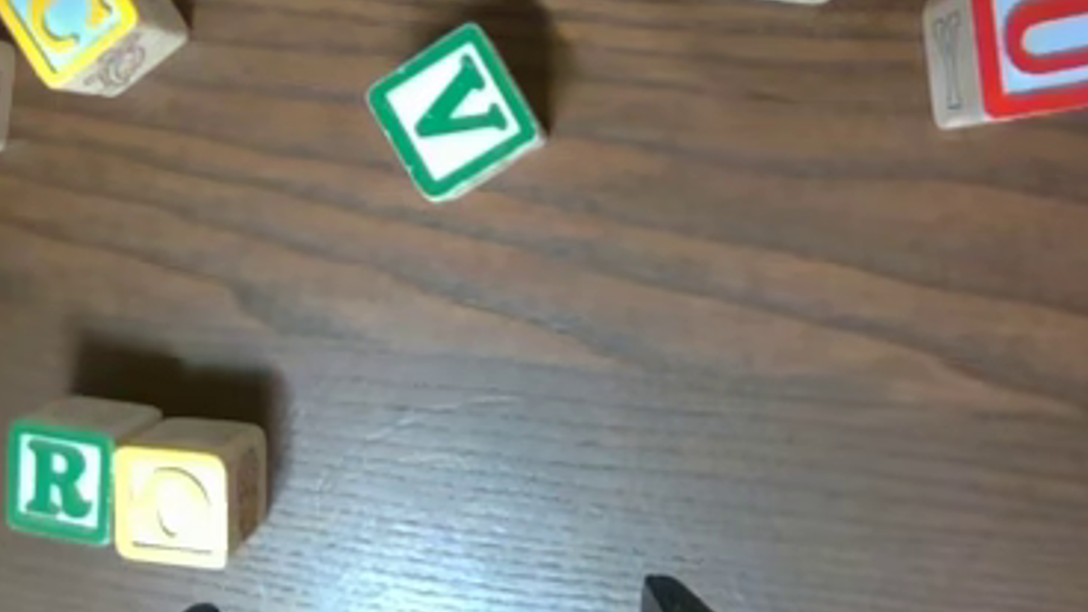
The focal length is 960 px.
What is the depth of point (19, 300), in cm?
27.6
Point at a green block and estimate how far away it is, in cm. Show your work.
Position in the image: (453, 113)
Endpoints: (420, 58), (490, 174)
Size in pixels = √((490 - 420)² + (174 - 58)²) = 135 px
Physical size ≈ 3.0 cm
Distance = focal length · physical size / size in pixels = 960 · 3.0 / 135 = 21.3 cm
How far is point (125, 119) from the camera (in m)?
0.261
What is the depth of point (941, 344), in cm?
22.7
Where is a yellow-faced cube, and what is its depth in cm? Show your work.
Position in the image: (190, 468)
Endpoints: (119, 495), (267, 495)
Size in pixels = 267 - 119 = 148 px
Physical size ≈ 3.8 cm
Distance = focal length · physical size / size in pixels = 960 · 3.8 / 148 = 24.6 cm
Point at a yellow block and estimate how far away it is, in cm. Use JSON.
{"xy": [66, 10], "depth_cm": 22.9}
